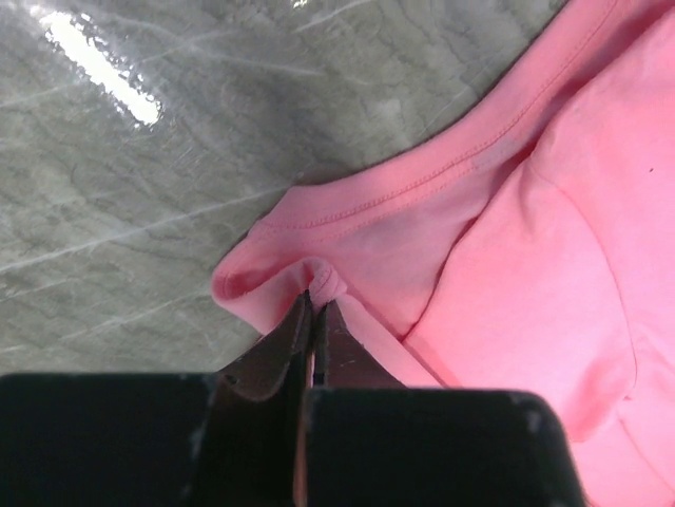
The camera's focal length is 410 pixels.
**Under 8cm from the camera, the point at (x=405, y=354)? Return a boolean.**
False

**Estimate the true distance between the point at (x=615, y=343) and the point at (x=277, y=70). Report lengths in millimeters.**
Close to 246mm.

